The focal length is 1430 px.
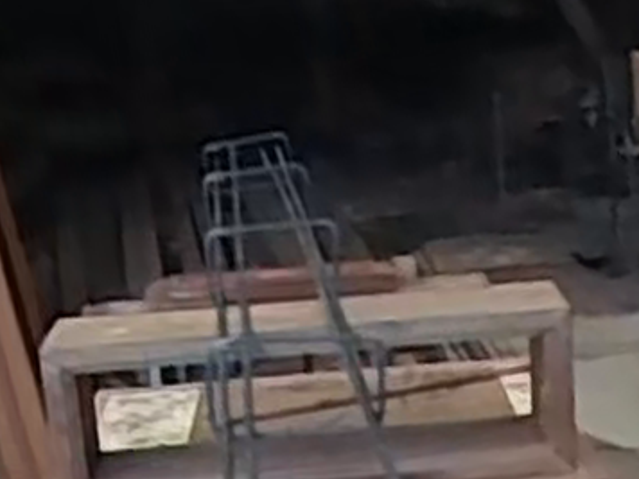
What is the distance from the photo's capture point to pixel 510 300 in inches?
48.81

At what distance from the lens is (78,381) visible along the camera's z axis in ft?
4.077

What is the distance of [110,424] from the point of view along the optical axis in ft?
5.014

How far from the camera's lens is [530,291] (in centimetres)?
124.6

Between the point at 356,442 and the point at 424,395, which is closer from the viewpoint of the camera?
the point at 356,442

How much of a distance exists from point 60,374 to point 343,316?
0.825ft

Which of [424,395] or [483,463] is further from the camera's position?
[424,395]

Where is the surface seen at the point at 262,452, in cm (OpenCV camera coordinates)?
(-4.8, 18.2, 121.9)

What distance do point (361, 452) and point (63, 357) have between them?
0.268m

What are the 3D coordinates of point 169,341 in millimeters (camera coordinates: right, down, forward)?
(-130, 89, 1253)

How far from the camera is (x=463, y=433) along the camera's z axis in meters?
1.285

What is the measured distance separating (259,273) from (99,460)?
169.1 centimetres

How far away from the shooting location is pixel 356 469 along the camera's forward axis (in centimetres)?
125.2

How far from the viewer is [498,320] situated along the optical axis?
1.236m

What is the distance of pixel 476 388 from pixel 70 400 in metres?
0.462

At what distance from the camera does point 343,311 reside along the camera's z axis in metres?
1.284

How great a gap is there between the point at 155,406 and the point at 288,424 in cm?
17.0

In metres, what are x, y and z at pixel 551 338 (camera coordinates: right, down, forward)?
(0.200, 0.085, 1.221)

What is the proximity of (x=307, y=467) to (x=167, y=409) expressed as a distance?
32.3cm

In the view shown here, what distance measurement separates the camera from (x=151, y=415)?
5.023 ft
